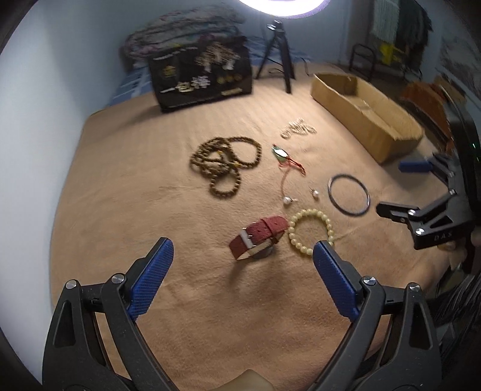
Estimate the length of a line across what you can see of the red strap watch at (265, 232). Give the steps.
Actual size: about 6.4 cm
Opposite edges: (230, 250), (287, 221)
Size in pixels = sqrt((287 - 230)^2 + (250 - 221)^2) = 64 px
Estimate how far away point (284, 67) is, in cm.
40.0
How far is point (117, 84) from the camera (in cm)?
68.7
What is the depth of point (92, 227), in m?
0.222
